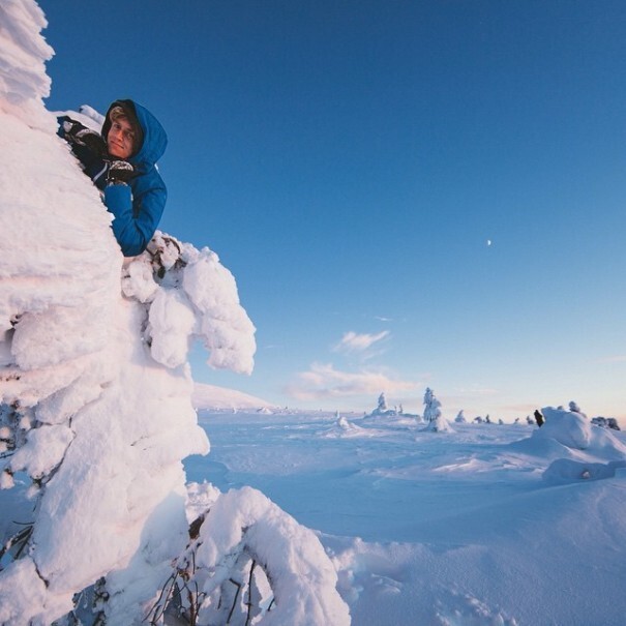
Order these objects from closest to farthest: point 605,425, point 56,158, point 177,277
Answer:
point 56,158 → point 177,277 → point 605,425

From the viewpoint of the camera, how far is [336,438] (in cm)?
1866

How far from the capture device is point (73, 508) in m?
1.37

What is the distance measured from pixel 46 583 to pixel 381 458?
11.7 meters

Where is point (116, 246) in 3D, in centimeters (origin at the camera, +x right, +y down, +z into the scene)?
(-86, -29, 148)

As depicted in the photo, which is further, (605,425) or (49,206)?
(605,425)

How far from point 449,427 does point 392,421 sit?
32.0 ft

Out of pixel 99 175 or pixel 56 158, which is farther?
pixel 99 175

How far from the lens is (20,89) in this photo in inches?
46.9

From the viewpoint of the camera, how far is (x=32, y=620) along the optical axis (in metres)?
1.23

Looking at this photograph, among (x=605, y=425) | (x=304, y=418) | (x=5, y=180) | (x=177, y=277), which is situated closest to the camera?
(x=5, y=180)

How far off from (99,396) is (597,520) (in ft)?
13.6

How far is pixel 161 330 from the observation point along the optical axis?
1.74 meters

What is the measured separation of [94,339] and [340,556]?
107 inches

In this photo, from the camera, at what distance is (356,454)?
12.9 metres

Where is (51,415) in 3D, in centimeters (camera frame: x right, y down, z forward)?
(-113, 44, 147)

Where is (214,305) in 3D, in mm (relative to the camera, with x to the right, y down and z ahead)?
(-527, -39, 1815)

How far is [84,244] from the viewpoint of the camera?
1.25 meters

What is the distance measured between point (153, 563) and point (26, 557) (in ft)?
1.82

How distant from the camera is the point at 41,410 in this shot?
1.47m

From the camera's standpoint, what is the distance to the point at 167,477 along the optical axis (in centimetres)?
177

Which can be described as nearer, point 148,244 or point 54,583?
point 54,583

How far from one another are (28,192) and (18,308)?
40 centimetres
